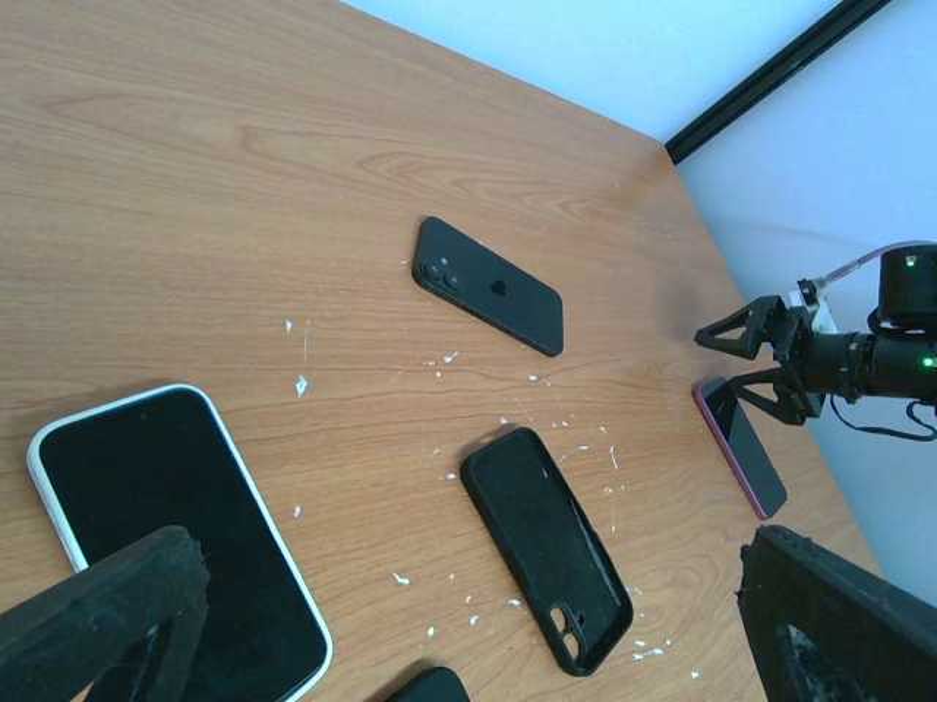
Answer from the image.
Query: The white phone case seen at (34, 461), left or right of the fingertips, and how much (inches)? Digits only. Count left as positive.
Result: +6.8
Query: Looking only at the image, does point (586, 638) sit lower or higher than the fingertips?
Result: lower
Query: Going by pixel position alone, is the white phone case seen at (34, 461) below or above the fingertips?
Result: above
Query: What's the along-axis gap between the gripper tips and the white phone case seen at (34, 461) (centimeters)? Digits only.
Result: 11.3
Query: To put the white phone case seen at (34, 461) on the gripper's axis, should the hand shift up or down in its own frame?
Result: down
